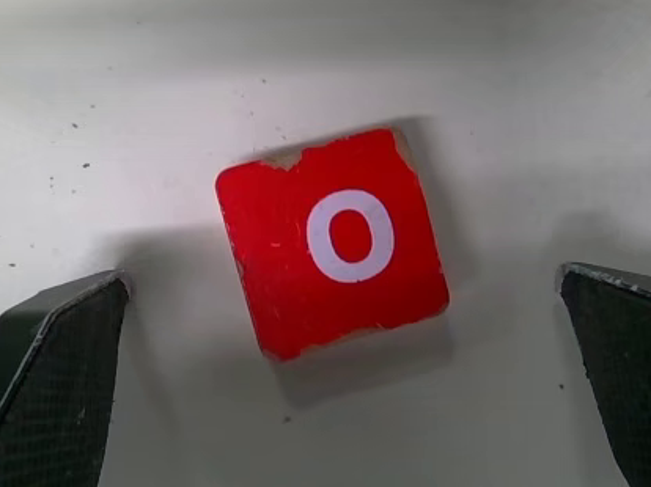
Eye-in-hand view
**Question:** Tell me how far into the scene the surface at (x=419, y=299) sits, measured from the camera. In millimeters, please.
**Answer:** 100 mm

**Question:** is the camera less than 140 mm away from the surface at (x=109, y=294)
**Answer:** yep

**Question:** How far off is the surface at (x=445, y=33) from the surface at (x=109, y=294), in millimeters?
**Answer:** 74 mm

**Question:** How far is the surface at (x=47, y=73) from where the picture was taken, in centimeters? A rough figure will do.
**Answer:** 10 cm

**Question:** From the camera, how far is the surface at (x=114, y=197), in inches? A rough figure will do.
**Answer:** 4 in

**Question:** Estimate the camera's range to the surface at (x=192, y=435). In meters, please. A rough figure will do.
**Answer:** 0.10 m

